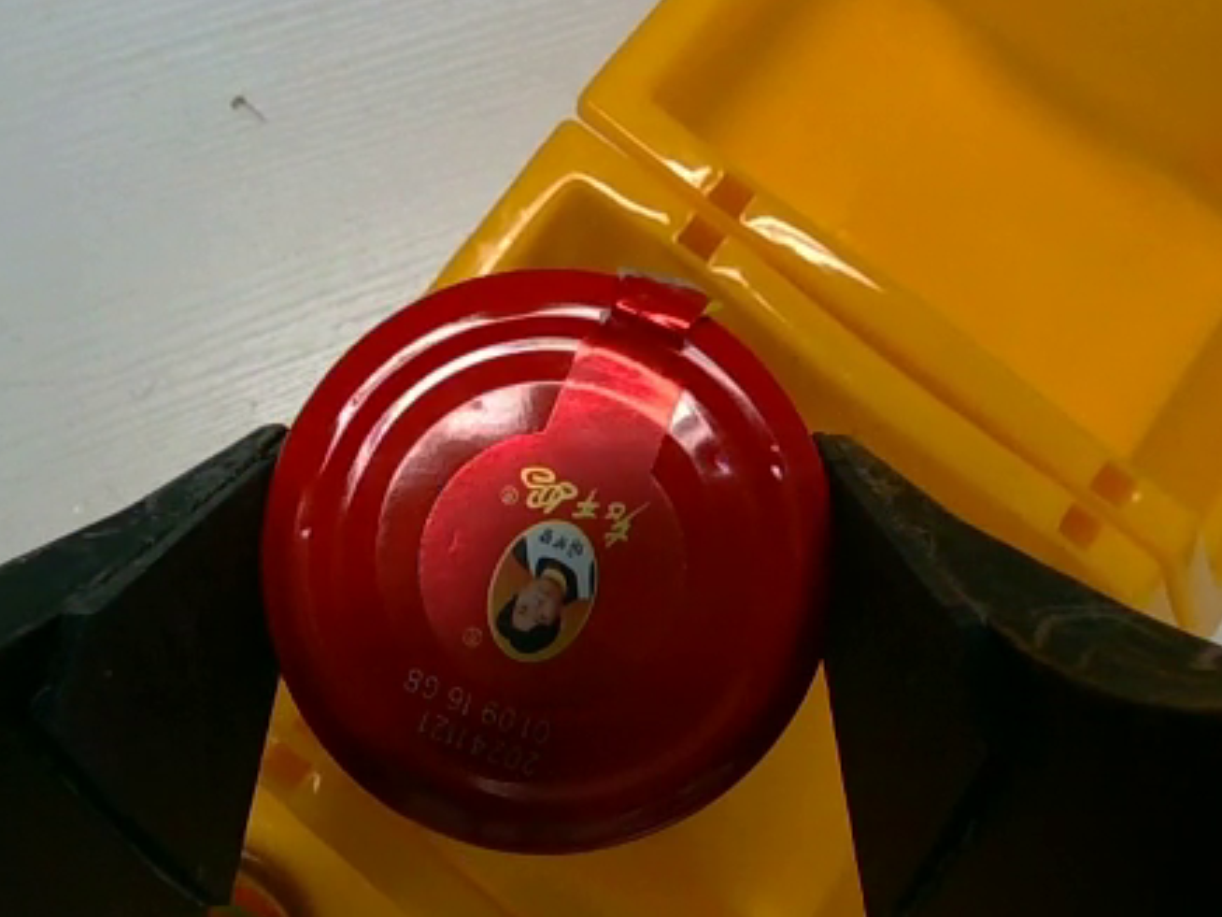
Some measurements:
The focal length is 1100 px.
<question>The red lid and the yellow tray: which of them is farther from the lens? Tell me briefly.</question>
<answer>The more distant is the yellow tray.</answer>
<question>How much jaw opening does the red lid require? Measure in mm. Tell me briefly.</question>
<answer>Somewhere near 62 mm.</answer>
